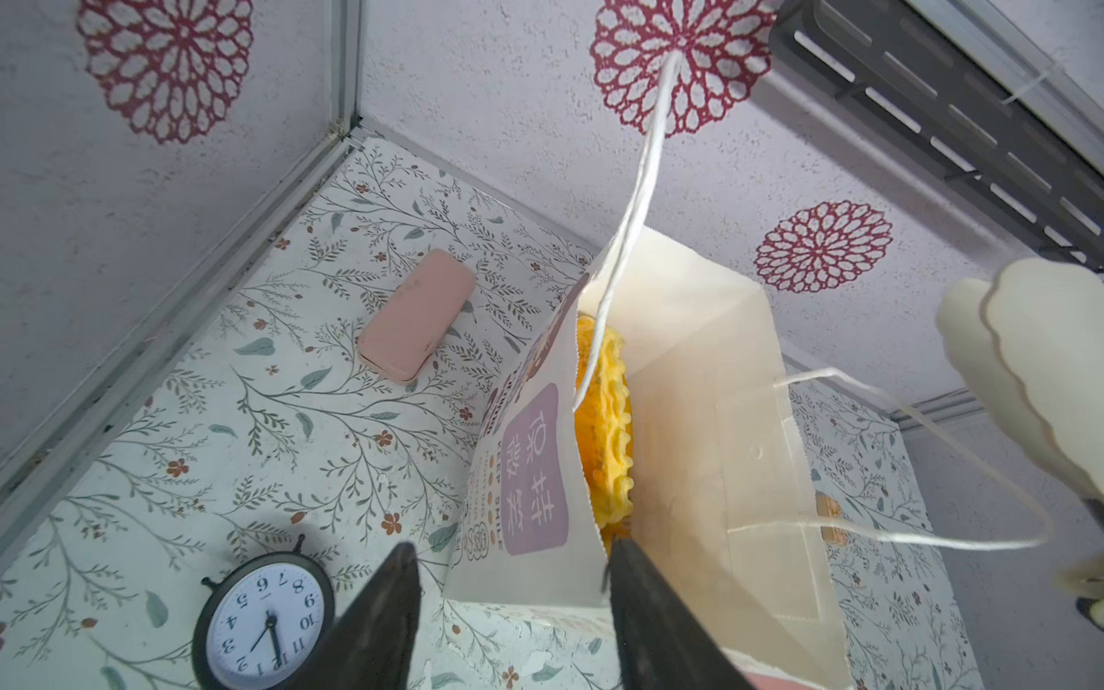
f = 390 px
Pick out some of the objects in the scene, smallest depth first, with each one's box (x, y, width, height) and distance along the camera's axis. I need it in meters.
- white paper gift bag: [444, 228, 408, 460]; 0.252 m
- black alarm clock: [192, 535, 142, 155]; 0.273 m
- yellow object: [575, 316, 59, 235]; 0.294 m
- white flower-shaped object: [76, 0, 177, 143]; 0.321 m
- pink phone case: [358, 249, 118, 135]; 0.414 m

